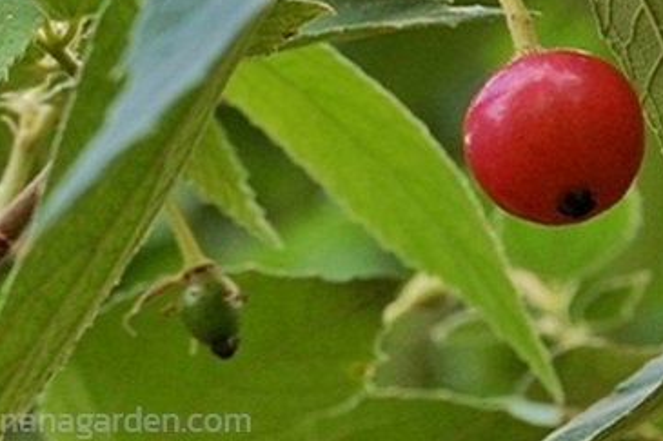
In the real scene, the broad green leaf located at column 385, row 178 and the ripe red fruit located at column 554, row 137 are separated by 7.8 cm, point to point.
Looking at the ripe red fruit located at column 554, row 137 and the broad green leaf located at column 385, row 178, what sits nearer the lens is the ripe red fruit.
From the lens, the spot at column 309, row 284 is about 27.8 cm away.
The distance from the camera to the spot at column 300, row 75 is 26.8 cm.
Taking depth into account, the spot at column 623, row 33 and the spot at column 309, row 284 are 7.6 cm apart.
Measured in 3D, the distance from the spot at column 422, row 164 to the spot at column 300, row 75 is 1.5 cm.
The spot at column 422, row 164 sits 27.2 cm from the camera.
